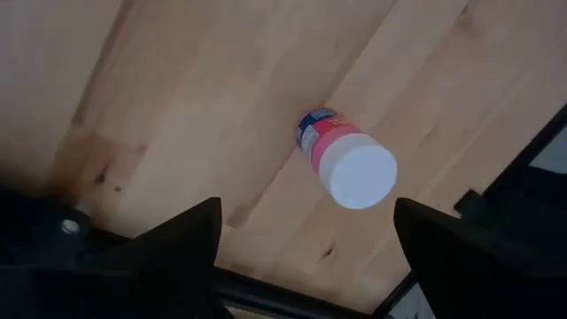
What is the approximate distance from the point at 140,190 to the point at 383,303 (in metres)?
0.290

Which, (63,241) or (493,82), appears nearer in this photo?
(63,241)

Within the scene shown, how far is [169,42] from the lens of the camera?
0.570 ft

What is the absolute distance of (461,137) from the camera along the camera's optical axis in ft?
0.835

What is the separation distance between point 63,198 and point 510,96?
36.5 cm

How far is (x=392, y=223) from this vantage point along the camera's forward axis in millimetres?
280

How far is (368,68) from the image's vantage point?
0.208 metres

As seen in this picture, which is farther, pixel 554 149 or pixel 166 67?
pixel 554 149

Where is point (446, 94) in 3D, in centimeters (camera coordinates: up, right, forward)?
(5.5, 13.1, 23.2)

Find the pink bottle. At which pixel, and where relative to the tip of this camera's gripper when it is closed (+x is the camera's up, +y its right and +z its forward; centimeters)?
(348, 160), offset (2.0, 2.2, 3.7)

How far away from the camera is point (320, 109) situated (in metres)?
0.211

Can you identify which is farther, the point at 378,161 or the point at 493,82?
the point at 493,82

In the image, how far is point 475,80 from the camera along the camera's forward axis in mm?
232

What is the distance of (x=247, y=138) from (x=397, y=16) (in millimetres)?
135

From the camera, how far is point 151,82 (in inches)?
7.12

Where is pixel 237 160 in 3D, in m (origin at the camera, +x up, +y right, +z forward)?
(0.001, -0.036, 0.216)

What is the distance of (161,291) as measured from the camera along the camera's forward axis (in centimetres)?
6.5

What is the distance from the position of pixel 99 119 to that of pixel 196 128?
6.0cm
